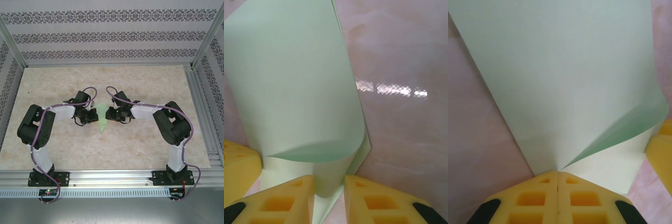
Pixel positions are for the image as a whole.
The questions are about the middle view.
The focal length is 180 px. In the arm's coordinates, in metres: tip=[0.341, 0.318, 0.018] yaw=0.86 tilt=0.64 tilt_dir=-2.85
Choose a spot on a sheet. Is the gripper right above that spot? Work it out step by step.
Sheet: pixel (291, 84)
Spot straight below the gripper: (336, 177)
Error right in the picture ≈ -0.029 m
Error up in the picture ≈ 0.050 m
Picture right, in the arm's axes = (cos(yaw), sin(yaw)) = (cos(0.86), sin(0.86)) = (0.652, 0.758)
Picture up, in the arm's axes = (-sin(yaw), cos(yaw)) = (-0.758, 0.652)
Move = error right × picture right + error up × picture up = -0.029 × (0.652, 0.758) + 0.050 × (-0.758, 0.652) = (-0.057, 0.011) m
Target = tip + move = (0.341, 0.318) + (-0.057, 0.011) = (0.284, 0.329) m
Distance to move = √((-0.057)² + 0.011²) = 0.058 m
Lined up (within 0.02 m)? 0.058 ≥ 0.02, so no
